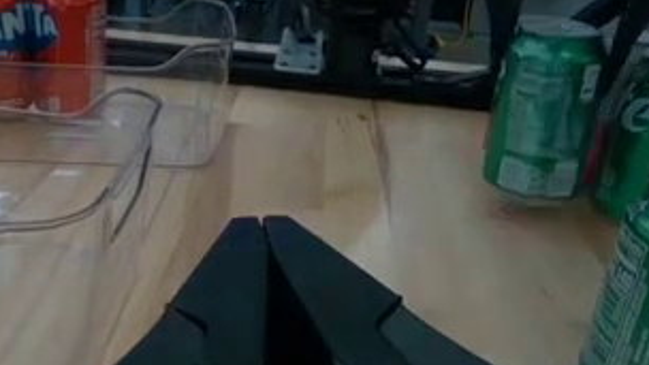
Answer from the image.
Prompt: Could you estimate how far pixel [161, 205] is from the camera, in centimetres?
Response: 48.8 cm from the camera.

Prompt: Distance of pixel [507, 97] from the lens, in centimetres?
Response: The camera is 52.6 cm from pixel [507, 97].

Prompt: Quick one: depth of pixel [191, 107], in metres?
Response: Somewhere near 0.666 m.

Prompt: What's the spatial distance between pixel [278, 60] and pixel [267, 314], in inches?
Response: Somewhere around 28.1 in.

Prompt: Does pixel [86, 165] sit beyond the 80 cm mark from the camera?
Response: No.

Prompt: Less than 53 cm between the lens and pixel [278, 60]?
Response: No.

